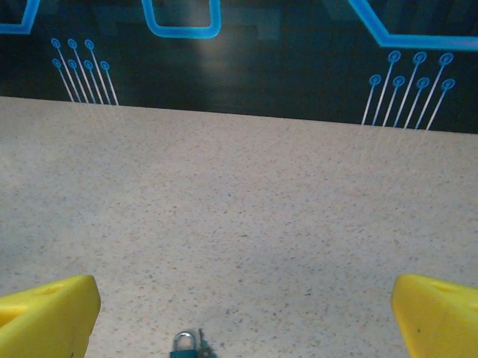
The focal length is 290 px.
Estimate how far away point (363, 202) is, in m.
0.402
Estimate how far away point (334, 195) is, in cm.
41.3
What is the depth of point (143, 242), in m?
0.366
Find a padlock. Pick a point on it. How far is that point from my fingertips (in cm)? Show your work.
Where the fingertips would meet: pixel (244, 290), depth ≈ 9.3 cm
Padlock: pixel (187, 335), depth ≈ 28.3 cm
Ahead = object depth − fingertip depth = 28.3 − 9.3 = 19.0 cm
Right of the fingertips ≈ -5.3 cm
Down from the fingertips ≈ 11.5 cm
Straight-line distance = √(ahead² + right² + down²) = √(19.0² + (-5.3)² + 11.5²) = 22.8 cm
